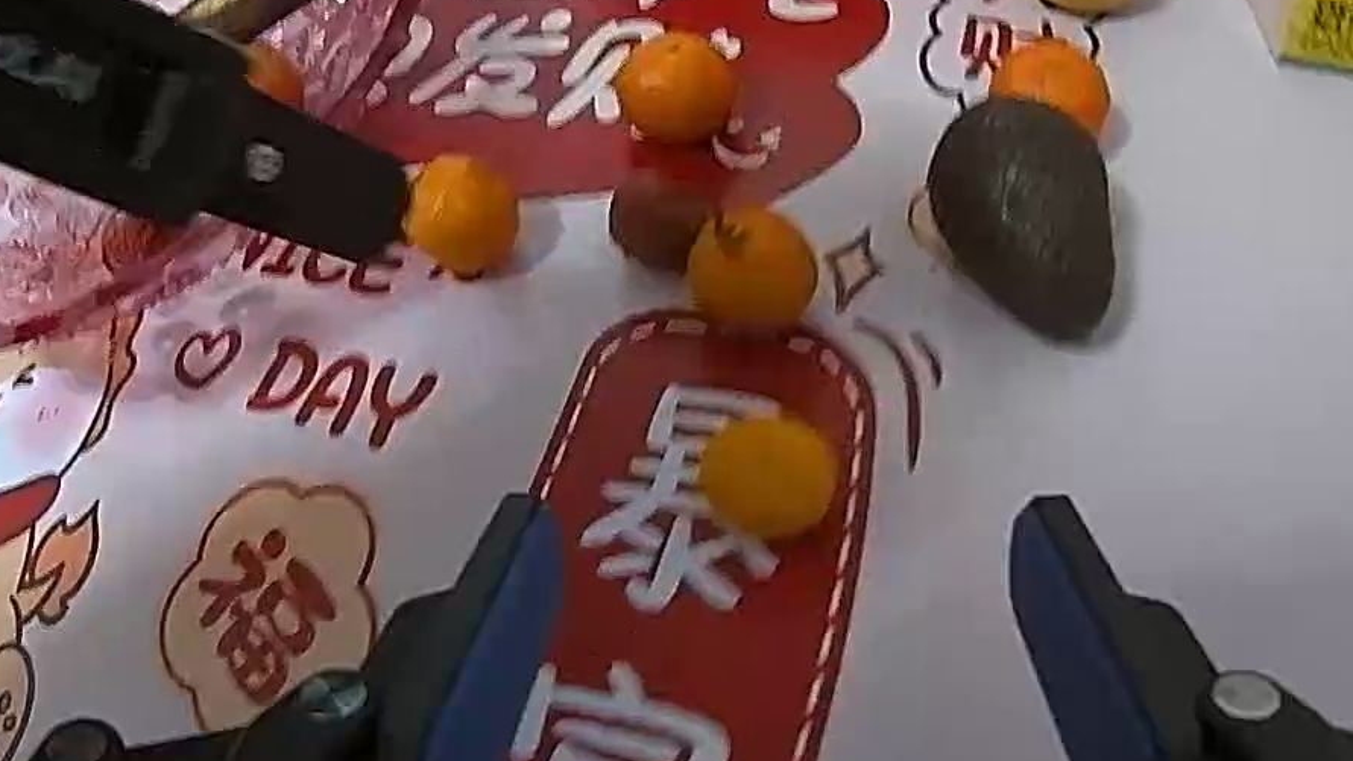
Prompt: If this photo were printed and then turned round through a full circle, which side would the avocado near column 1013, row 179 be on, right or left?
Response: right

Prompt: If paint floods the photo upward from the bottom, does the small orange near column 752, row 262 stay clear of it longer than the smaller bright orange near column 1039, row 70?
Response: no

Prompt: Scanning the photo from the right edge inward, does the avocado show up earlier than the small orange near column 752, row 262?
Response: yes

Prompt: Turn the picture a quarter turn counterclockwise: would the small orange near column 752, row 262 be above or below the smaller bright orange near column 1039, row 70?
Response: below

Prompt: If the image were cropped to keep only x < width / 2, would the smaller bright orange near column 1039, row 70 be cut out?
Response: yes

